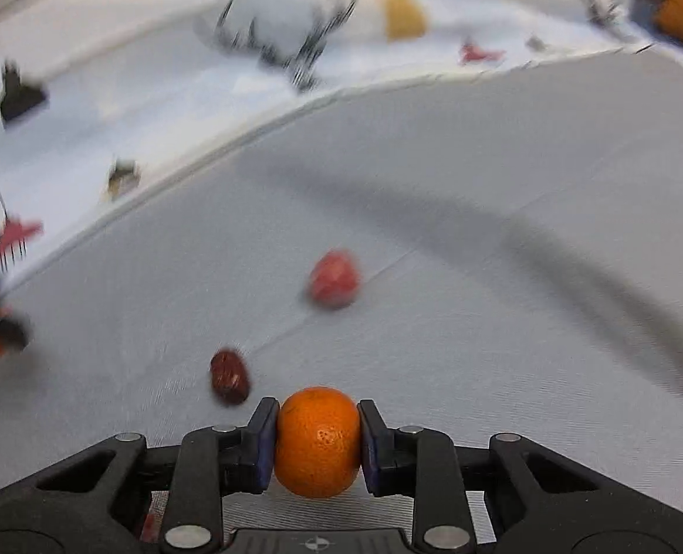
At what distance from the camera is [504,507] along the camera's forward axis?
0.072 metres

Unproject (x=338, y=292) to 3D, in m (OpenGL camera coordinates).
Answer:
(-0.002, -0.008, -0.246)

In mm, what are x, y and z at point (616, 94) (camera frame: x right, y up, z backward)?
(330, 224, -418)

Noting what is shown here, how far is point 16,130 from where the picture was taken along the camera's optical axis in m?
0.352

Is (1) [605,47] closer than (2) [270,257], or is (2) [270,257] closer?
(2) [270,257]

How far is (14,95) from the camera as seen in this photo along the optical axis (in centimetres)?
33.5

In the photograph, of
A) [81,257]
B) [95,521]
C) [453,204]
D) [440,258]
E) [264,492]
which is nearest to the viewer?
[95,521]

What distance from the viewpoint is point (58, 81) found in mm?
355

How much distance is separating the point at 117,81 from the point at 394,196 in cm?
32.3

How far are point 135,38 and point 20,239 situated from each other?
9.44 inches

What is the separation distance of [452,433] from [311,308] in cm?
10.7

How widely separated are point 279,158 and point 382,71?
0.715 feet

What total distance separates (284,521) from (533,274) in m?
0.187

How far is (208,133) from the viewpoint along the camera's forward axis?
41.7cm

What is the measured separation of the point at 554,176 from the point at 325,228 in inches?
7.09

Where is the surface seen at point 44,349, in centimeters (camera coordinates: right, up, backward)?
(-20.5, -4.7, -25.1)

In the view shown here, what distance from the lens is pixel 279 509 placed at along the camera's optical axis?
0.167 metres

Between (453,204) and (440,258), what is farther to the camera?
(453,204)

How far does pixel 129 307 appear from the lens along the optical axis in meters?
0.269

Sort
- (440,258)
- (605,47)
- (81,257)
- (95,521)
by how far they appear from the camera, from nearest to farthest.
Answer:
(95,521) → (440,258) → (81,257) → (605,47)

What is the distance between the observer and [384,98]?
1.381ft

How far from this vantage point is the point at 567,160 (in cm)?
32.0

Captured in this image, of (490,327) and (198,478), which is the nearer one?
(198,478)
